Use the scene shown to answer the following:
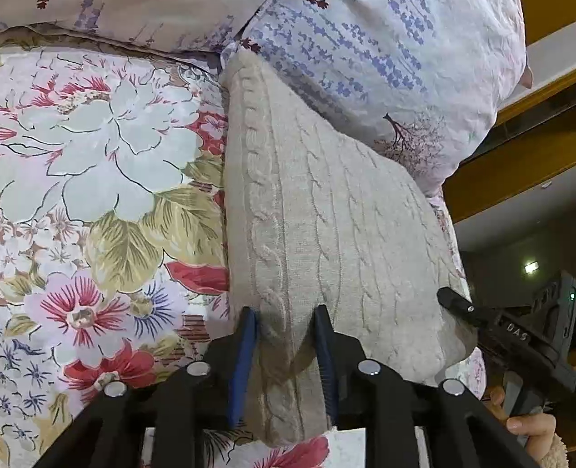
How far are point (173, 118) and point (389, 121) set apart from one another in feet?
0.696

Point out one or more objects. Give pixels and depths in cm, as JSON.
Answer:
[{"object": "lavender-printed pillow", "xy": [377, 41], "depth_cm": 19.9}, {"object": "small sweater", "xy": [332, 232], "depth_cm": 15.6}, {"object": "floral bedspread", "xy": [59, 177], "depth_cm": 10.2}]

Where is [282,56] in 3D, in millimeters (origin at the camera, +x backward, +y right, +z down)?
(-198, -5, -146)

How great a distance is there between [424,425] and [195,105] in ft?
0.735

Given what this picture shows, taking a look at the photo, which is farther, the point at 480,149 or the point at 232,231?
the point at 480,149

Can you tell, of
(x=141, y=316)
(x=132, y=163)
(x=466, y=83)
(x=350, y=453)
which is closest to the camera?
(x=141, y=316)

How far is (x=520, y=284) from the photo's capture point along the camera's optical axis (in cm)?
252.3

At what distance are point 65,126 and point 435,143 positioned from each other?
367 millimetres

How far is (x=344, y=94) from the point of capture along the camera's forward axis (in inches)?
9.14

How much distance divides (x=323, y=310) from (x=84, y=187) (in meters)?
0.130

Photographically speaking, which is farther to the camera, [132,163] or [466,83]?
[466,83]

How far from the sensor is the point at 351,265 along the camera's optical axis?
15.7 centimetres

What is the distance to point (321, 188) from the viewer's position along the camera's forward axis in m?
0.165

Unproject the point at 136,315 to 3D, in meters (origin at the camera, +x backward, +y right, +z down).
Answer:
(-0.111, -0.069, 0.037)

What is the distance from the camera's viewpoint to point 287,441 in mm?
99

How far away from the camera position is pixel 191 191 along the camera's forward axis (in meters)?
0.160

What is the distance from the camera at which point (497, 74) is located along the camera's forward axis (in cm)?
25.7

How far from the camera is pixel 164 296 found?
4.86 inches
